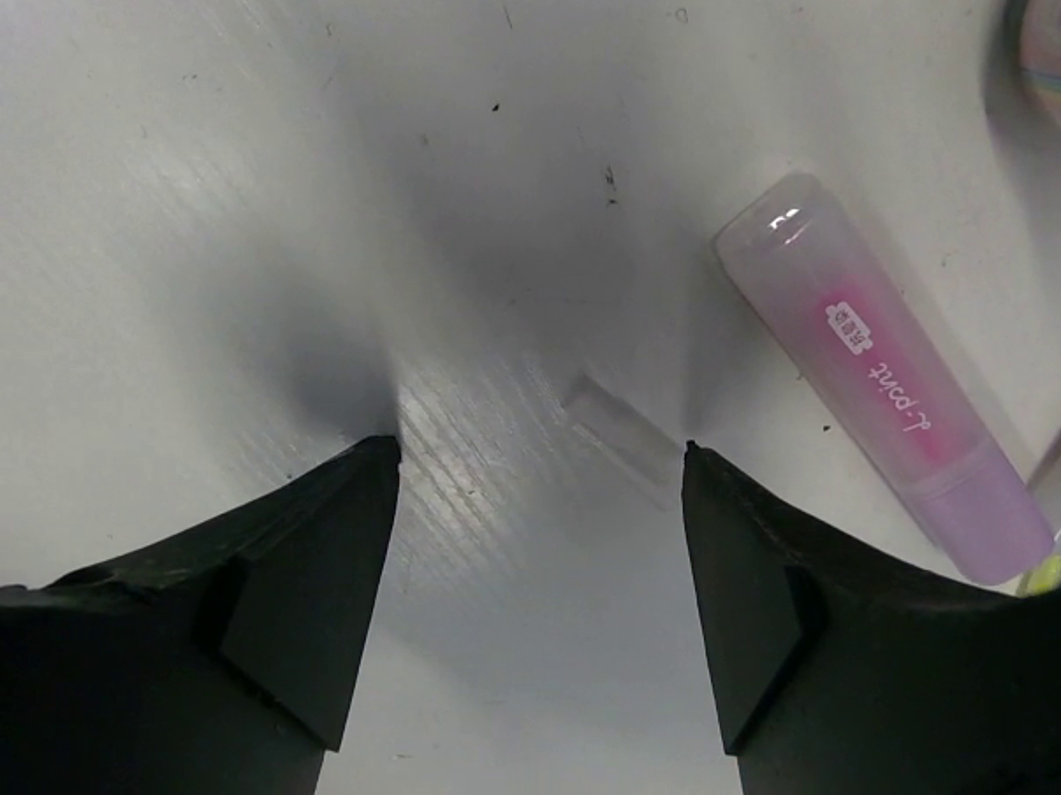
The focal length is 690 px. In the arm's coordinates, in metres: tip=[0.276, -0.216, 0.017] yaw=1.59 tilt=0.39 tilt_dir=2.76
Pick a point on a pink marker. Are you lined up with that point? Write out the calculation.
Pink marker: pixel (796, 257)
Spot straight below the gripper: (532, 444)
Gap right in the image: about 0.049 m
Gap up in the image: about 0.045 m
Image right, in the arm's axes = (cos(yaw), sin(yaw)) = (cos(1.59), sin(1.59)) = (-0.019, 1.000)
Image up, in the arm's axes = (-sin(yaw), cos(yaw)) = (-1.000, -0.019)
Move = gap right * image right + gap up * image up = 0.049 * (-0.019, 1.000) + 0.045 * (-1.000, -0.019) = (-0.046, 0.048) m
Goal = tip + move = (0.276, -0.216) + (-0.046, 0.048) = (0.230, -0.168) m
Distance to move = sqrt((-0.046)^2 + 0.048^2) = 0.066 m
Lined up (within 0.02 m)? 0.066 >= 0.02, so no
